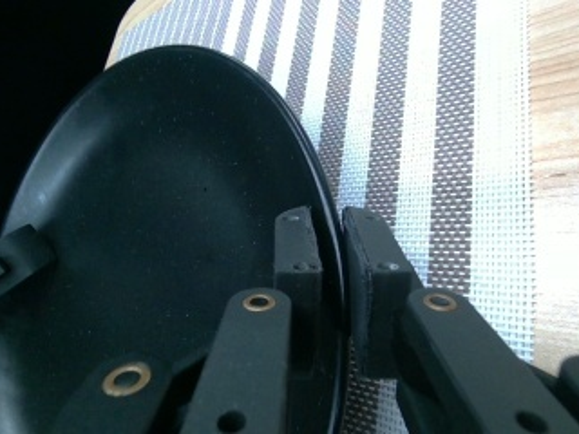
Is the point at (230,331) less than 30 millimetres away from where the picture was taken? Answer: No
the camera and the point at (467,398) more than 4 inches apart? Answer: No
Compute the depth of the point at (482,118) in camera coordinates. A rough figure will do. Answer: 11 centimetres
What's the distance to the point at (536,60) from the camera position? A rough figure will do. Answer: 11 centimetres
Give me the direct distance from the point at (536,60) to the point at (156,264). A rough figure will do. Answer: 16 centimetres
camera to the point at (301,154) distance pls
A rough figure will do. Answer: 10 centimetres
